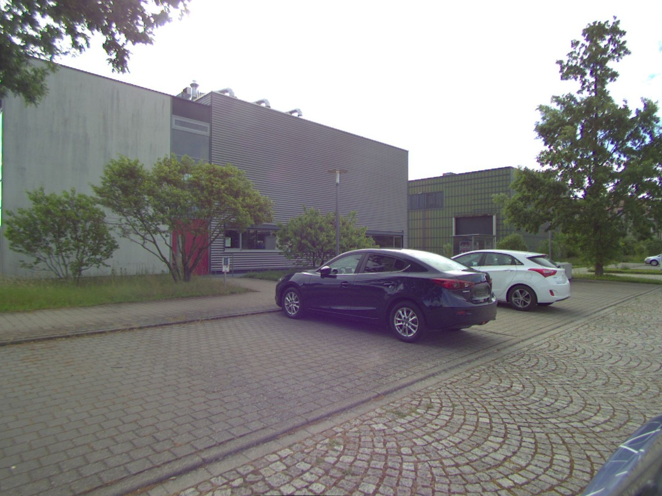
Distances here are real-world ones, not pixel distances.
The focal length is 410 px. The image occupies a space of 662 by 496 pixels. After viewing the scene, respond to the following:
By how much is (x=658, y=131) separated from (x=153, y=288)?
2429 cm

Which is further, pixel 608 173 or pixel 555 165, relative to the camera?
pixel 555 165

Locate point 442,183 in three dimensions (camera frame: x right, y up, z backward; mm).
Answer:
(13691, 7686, -51642)

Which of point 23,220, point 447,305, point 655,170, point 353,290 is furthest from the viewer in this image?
point 655,170

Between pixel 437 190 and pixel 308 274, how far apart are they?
46637 millimetres

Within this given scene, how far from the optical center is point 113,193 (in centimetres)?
1140

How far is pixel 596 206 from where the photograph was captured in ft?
68.2

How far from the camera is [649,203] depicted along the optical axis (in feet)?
80.5

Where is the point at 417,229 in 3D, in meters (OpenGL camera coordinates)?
(11.09, 2.33, -54.05)

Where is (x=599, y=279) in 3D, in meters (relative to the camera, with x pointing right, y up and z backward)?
(13.59, -1.54, -21.89)

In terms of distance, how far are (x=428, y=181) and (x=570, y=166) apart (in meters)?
30.4

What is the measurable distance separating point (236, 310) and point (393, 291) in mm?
3644

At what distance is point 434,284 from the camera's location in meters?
6.29

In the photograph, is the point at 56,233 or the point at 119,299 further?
the point at 56,233

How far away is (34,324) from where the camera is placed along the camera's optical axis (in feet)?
22.1

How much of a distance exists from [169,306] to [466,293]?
6249 millimetres

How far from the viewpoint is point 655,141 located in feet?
67.7

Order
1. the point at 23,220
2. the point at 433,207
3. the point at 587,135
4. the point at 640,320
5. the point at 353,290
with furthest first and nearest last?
the point at 433,207 > the point at 587,135 > the point at 23,220 > the point at 640,320 > the point at 353,290

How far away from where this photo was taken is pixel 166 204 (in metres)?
10.2

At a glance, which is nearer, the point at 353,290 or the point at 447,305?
the point at 447,305

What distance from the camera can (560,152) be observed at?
23.4m

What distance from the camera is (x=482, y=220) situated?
48633 mm

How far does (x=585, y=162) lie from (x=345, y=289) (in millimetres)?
19699
